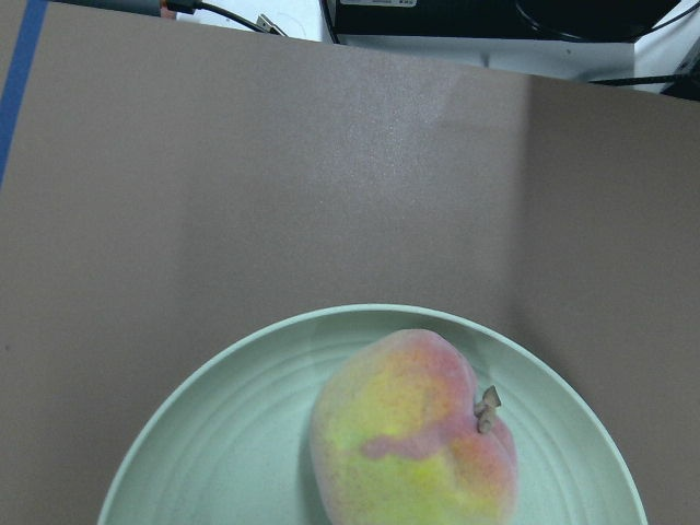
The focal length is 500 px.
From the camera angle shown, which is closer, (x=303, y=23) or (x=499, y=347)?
(x=499, y=347)

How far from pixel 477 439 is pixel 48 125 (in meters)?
0.240

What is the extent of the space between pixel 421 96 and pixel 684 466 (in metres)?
0.223

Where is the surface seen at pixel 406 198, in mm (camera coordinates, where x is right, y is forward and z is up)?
(28, 252, 31)

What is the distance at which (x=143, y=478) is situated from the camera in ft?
0.676

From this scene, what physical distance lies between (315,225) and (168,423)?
4.31 inches

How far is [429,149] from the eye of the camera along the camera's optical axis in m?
0.255

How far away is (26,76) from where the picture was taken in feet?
0.813

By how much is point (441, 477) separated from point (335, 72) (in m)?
0.195

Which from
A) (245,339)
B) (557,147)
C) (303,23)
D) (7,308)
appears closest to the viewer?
(245,339)

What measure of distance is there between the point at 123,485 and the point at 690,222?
0.959 feet

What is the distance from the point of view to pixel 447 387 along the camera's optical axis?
0.172 m

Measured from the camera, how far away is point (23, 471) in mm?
225

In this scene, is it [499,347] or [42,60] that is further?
[42,60]

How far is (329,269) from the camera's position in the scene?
9.64 inches

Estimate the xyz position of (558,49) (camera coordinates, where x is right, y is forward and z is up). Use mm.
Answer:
(153, 371, 156)

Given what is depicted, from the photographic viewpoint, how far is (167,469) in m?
0.212

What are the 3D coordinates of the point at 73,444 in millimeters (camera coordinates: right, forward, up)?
(-125, 228, -83)

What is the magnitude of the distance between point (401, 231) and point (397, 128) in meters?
0.053

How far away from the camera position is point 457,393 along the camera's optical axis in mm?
172

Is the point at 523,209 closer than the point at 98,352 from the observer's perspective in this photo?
No

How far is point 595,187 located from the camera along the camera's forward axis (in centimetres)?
25.8

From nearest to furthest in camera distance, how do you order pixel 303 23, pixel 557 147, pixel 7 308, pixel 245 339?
pixel 245 339 → pixel 7 308 → pixel 557 147 → pixel 303 23
